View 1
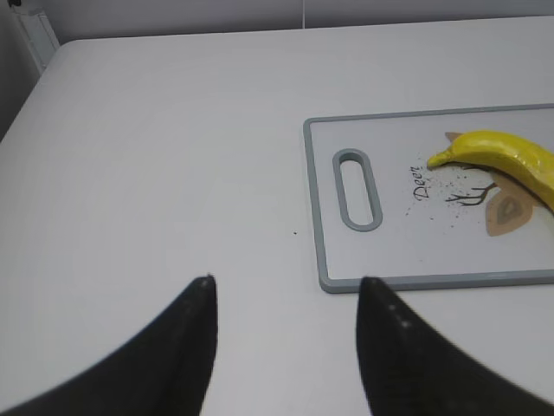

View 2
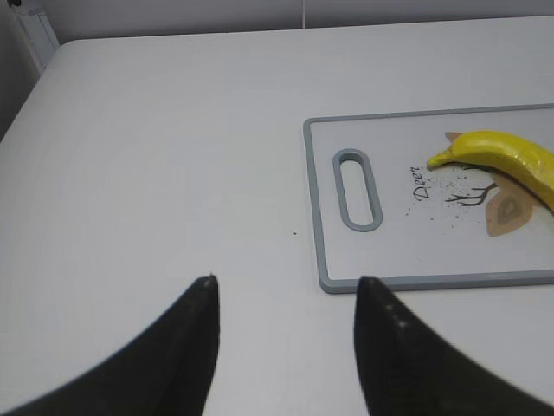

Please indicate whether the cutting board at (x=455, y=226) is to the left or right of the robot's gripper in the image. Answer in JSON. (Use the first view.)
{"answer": "right"}

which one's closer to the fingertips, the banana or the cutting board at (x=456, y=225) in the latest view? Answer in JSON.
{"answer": "cutting board"}

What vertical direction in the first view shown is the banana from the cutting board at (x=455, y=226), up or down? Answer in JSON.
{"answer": "up"}

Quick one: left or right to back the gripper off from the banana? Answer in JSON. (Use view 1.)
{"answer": "left"}

